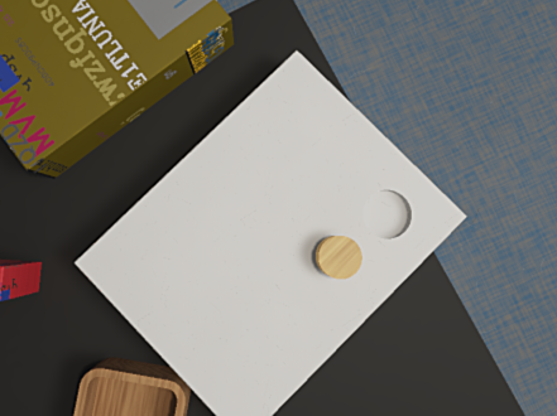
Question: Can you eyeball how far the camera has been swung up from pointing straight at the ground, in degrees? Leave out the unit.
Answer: 4

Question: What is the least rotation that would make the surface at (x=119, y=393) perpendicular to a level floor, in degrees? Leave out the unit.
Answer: 90

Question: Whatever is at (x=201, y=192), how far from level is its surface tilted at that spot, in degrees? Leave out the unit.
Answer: 0

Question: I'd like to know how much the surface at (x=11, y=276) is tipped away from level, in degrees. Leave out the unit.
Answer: 90

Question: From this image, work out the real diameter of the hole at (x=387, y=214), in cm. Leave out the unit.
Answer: 3

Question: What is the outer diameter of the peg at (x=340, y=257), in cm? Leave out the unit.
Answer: 2

